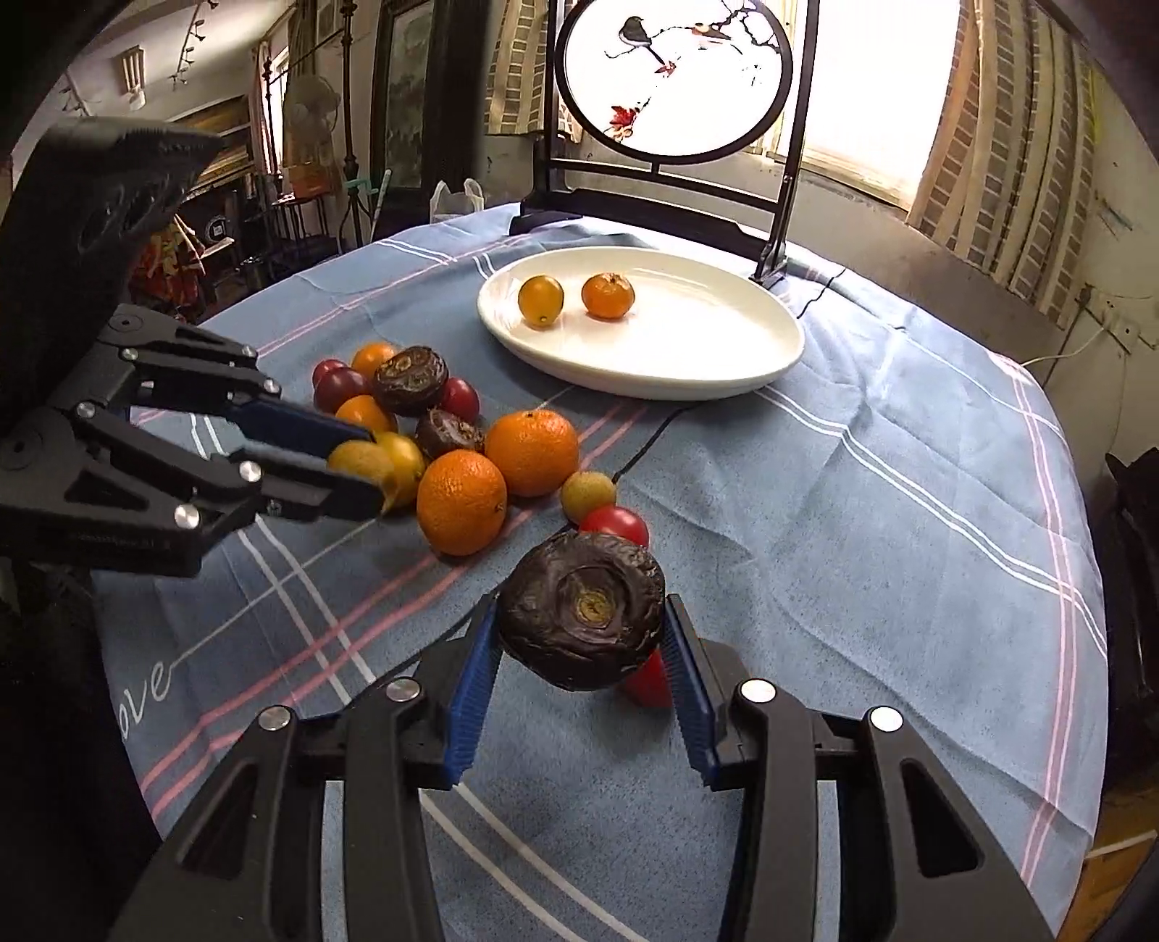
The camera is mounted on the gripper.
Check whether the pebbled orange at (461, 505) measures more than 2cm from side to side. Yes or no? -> yes
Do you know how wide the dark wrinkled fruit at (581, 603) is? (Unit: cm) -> 4.2
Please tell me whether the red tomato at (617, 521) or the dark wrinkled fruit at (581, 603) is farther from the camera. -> red tomato
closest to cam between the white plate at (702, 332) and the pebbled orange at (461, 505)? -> pebbled orange
